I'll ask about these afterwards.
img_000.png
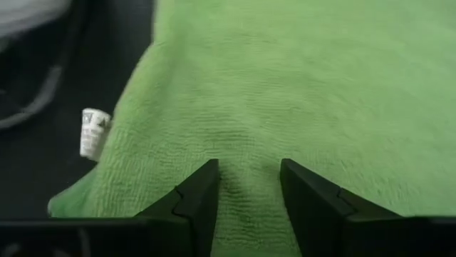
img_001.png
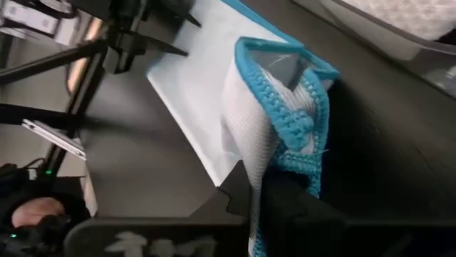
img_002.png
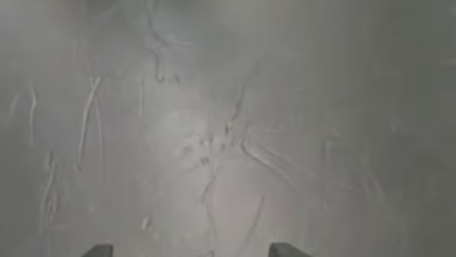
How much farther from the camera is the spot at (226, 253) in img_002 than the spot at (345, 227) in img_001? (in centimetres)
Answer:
12.1cm
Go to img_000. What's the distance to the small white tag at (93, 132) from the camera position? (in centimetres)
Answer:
~11.9cm
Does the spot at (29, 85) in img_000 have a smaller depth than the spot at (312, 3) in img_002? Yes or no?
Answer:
yes
